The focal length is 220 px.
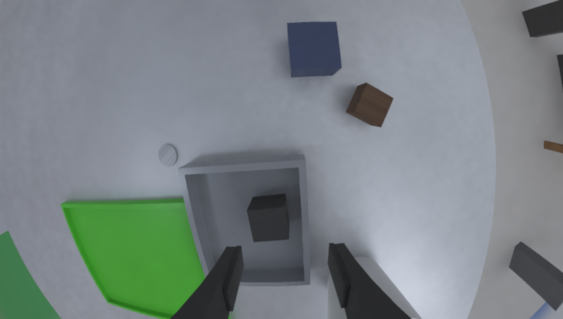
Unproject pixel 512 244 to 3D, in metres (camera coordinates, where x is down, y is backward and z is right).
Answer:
(0.720, -1.048, 1.962)

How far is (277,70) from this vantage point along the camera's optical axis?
173 mm

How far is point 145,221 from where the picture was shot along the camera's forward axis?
0.205 meters

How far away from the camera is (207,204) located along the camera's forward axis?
0.197 meters

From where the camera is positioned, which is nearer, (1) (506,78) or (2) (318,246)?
(2) (318,246)

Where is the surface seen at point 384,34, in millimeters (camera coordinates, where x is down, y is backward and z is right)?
(-110, -161, 91)

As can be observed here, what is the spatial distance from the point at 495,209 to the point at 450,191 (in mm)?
1542

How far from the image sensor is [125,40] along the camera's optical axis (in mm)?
168

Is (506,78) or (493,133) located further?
(506,78)

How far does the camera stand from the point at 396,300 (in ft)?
0.429

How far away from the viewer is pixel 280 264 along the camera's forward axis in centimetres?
20.7

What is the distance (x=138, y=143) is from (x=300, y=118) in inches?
6.31

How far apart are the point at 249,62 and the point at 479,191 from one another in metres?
0.284

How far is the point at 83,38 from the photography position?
16.7 centimetres

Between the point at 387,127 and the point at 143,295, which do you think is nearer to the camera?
the point at 387,127

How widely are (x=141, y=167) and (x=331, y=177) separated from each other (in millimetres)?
187

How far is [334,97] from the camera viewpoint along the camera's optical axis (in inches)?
6.90
